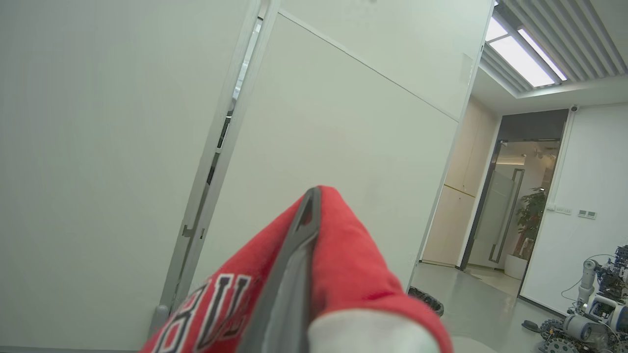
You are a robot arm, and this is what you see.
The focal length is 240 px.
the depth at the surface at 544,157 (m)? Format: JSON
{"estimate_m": 3.314}
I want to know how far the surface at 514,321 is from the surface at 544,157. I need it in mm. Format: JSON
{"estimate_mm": 2447}
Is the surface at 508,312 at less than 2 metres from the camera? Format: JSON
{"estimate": false}
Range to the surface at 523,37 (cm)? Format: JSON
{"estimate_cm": 242.7}
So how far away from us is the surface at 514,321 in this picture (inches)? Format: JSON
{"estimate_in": 85.0}
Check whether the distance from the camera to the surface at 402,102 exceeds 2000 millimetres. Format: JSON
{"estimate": false}
